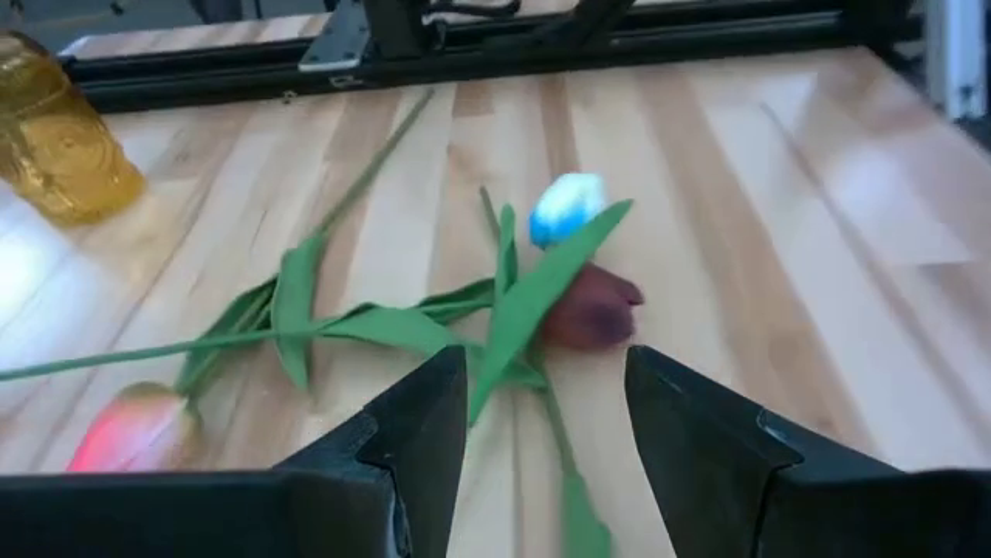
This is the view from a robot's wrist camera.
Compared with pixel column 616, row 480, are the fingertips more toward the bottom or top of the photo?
Top
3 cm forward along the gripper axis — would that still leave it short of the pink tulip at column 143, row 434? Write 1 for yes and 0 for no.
1
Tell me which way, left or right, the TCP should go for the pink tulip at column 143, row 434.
Left
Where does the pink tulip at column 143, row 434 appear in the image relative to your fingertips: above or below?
Below
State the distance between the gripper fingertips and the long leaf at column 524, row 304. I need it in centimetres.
~8.9 cm
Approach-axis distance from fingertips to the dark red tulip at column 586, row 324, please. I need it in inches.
~3.5 in
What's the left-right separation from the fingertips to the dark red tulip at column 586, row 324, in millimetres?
24 mm right
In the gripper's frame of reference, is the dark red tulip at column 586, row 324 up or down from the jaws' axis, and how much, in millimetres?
30 mm down
